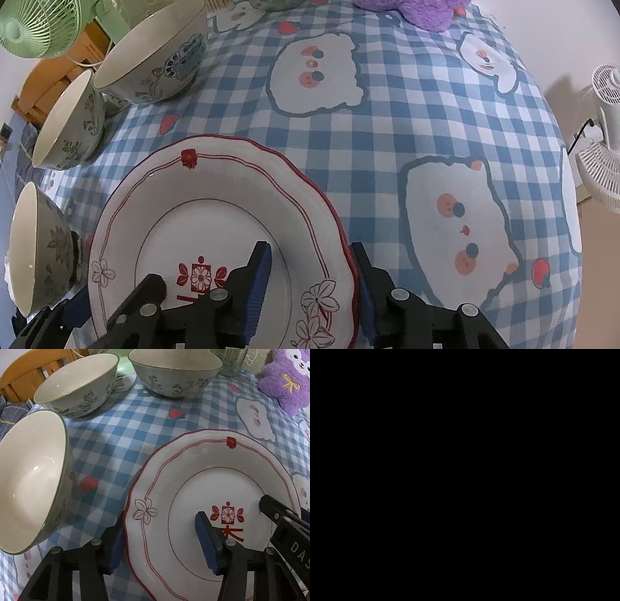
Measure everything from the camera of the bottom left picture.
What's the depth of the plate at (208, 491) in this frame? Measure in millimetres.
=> Approximately 132 mm
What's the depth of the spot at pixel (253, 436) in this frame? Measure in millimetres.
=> Approximately 168 mm
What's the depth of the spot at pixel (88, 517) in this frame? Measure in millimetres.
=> Approximately 131 mm
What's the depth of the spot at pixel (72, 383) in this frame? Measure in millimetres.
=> Approximately 167 mm
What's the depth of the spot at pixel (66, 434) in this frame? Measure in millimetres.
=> Approximately 84 mm
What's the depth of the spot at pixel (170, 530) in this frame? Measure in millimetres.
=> Approximately 117 mm
